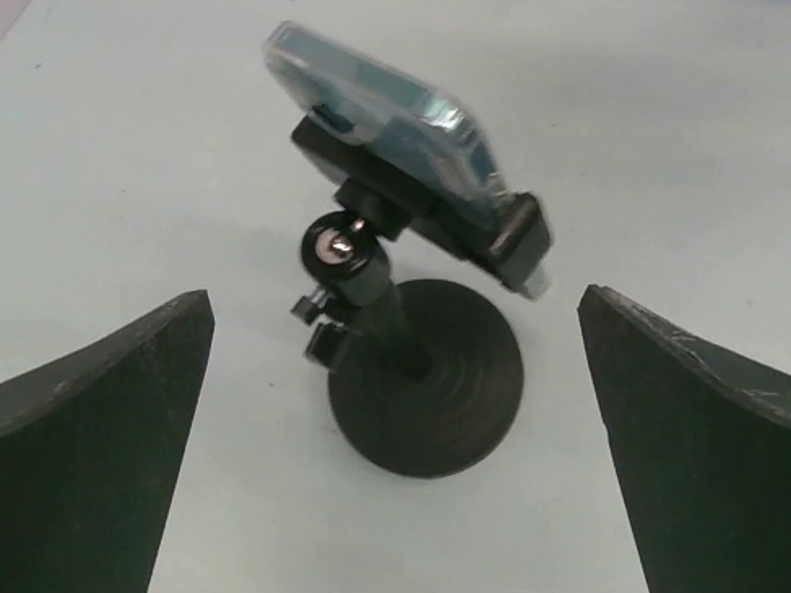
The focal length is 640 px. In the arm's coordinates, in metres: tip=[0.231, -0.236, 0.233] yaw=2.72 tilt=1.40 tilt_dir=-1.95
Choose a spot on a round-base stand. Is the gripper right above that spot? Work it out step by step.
Round-base stand: pixel (429, 426)
Spot straight below the gripper: (493, 465)
Error right in the picture ≈ -0.032 m
Error up in the picture ≈ 0.021 m
Picture right, in the arm's axes = (cos(yaw), sin(yaw)) = (cos(2.72), sin(2.72)) = (-0.912, 0.409)
Picture up, in the arm's axes = (-sin(yaw), cos(yaw)) = (-0.409, -0.912)
Move = error right × picture right + error up × picture up = -0.032 × (-0.912, 0.409) + 0.021 × (-0.409, -0.912) = (0.021, -0.032) m
New position = tip + move = (0.231, -0.236) + (0.021, -0.032) = (0.252, -0.268) m
Distance to move = √(0.021² + (-0.032)²) = 0.038 m
Lined up (within 0.02 m)? 0.038 ≥ 0.02, so no
